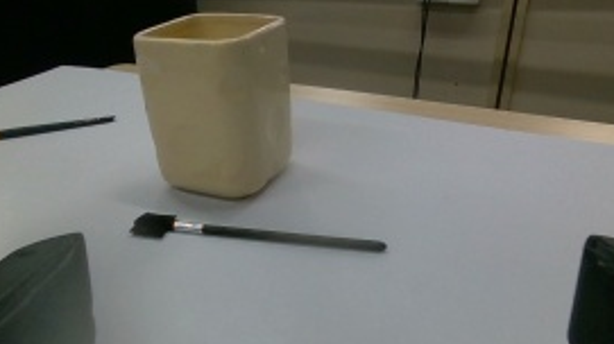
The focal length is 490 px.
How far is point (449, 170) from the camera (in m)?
0.369
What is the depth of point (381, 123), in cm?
45.2
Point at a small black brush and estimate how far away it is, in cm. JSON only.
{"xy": [152, 222], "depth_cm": 32.4}
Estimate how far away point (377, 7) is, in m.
1.473
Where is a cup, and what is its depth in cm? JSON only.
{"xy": [209, 55], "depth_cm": 28.7}
